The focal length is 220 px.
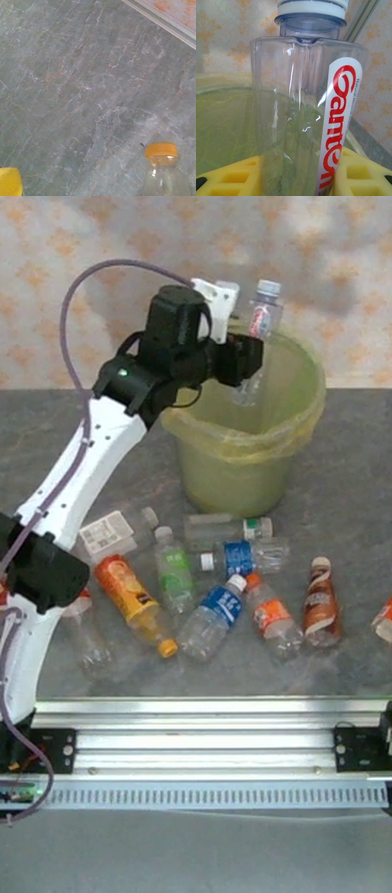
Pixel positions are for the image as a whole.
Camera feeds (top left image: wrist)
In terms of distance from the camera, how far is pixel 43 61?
42.1 centimetres

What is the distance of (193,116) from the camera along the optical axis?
300 millimetres

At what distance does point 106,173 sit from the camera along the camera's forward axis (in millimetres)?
309

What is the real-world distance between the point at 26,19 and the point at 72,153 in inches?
12.03

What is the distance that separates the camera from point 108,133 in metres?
0.331

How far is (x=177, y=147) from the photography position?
29.2 cm

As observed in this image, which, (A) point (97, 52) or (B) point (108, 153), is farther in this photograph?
(A) point (97, 52)

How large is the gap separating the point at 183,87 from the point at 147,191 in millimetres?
162

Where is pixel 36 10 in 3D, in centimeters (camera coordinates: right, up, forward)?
(-12.9, 18.4, 48.1)

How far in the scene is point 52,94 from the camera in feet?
1.269

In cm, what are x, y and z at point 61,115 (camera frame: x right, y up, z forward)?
(-5.8, -2.8, 36.7)

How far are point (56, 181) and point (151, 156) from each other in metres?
0.150

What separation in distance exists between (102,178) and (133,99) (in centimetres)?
12.4

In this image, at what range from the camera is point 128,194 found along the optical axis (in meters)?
0.290

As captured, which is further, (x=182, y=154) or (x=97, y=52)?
(x=97, y=52)

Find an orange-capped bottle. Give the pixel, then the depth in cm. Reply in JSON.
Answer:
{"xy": [168, 187], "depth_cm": 23.8}

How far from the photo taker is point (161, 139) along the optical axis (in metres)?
0.303

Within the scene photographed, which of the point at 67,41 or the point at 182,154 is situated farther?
the point at 67,41
